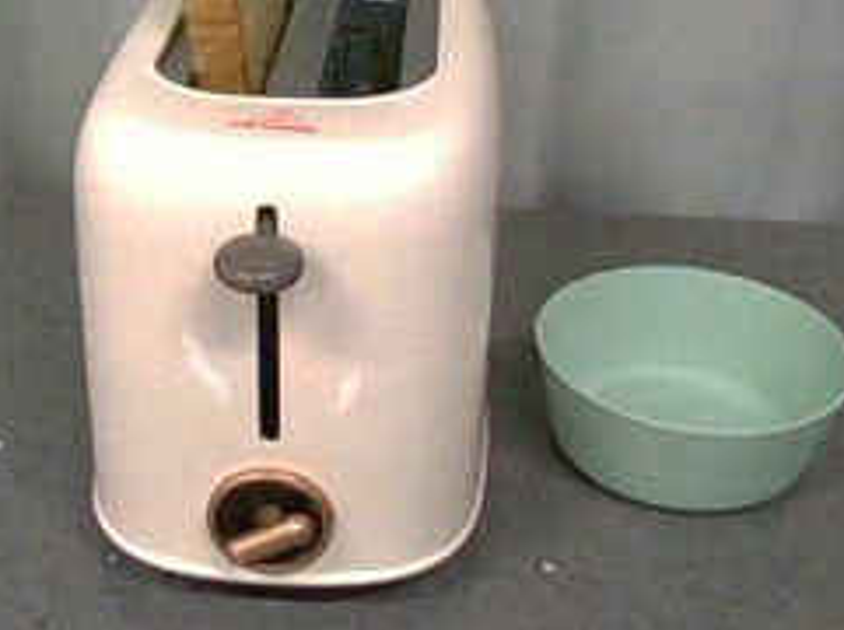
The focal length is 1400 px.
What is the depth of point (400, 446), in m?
0.422
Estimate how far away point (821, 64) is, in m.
0.681
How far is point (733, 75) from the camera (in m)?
0.685
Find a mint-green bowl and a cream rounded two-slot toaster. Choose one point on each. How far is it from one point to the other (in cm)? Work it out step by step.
Mint-green bowl: at (695, 386), depth ≈ 57.1 cm
Cream rounded two-slot toaster: at (285, 246), depth ≈ 37.3 cm
Gap in the image plane ≈ 16.3 cm
Depth gap = 57.1 - 37.3 = 19.8 cm
Straight-line distance = √(gap in the image plane² + depth gap²) = √(16.3² + 19.8²) = 25.6 cm
